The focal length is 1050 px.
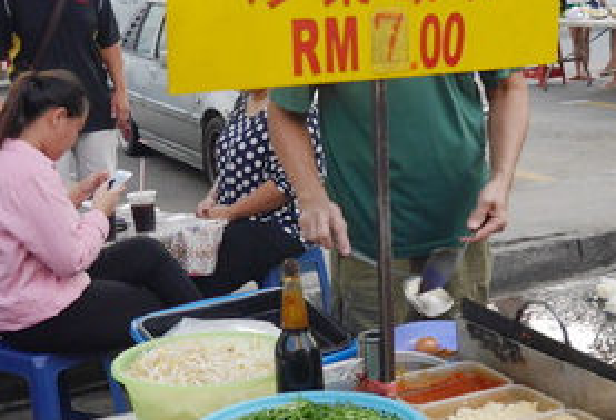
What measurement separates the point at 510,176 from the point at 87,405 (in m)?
2.87

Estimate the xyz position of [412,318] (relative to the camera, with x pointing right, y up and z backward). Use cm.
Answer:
(31, -33, -314)

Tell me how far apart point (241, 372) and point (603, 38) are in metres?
17.6

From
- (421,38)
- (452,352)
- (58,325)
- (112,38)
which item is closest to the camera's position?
(421,38)

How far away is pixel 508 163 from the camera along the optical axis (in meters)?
2.81

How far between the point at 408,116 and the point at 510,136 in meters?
0.29

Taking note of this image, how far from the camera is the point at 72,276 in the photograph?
148 inches

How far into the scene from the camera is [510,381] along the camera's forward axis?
2.36 metres

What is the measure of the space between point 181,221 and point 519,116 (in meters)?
2.10

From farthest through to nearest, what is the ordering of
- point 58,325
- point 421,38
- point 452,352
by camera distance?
point 58,325
point 452,352
point 421,38

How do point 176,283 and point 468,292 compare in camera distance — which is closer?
point 468,292

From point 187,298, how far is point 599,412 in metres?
2.23

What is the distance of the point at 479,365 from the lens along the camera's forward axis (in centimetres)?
245

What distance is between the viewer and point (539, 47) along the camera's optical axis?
7.83ft

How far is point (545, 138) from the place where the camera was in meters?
10.5

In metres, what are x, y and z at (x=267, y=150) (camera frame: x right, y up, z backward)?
(-0.17, 0.25, -4.44)

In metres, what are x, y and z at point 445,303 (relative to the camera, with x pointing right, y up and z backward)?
(0.33, -0.23, -2.54)

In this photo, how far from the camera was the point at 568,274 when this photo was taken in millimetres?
6638

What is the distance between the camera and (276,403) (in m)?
2.21

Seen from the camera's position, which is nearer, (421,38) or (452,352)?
(421,38)

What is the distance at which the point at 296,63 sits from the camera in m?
2.05

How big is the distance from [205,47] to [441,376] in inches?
39.0
